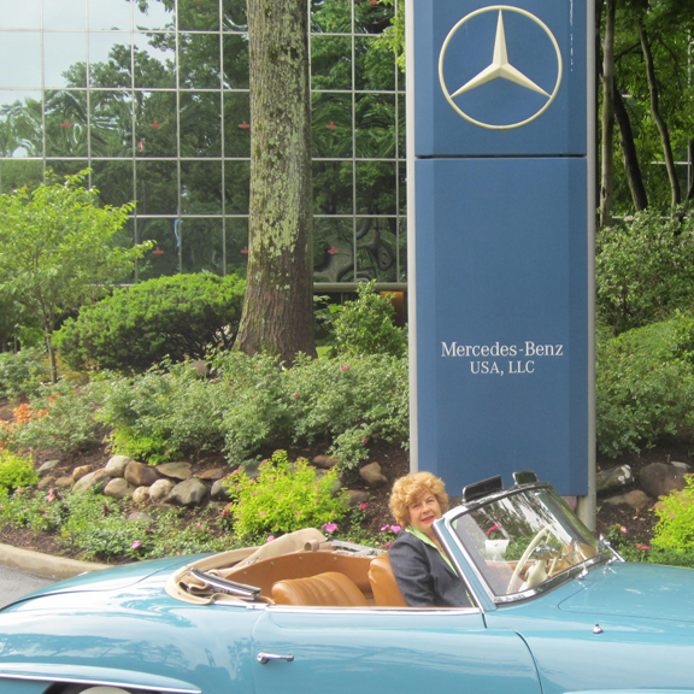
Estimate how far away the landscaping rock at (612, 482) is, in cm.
907.0
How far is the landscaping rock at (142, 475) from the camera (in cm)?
996.1
